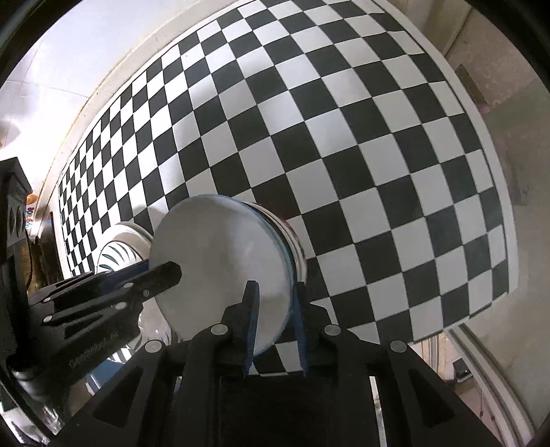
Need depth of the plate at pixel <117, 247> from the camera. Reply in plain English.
The distance from the camera to the plate at pixel <117, 247> is 0.249 m.
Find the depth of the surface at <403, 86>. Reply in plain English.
The surface at <403, 86> is at a depth of 0.177 m.
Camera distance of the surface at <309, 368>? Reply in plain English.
From the viewpoint of this photo, the surface at <309, 368> is 0.063 m away.
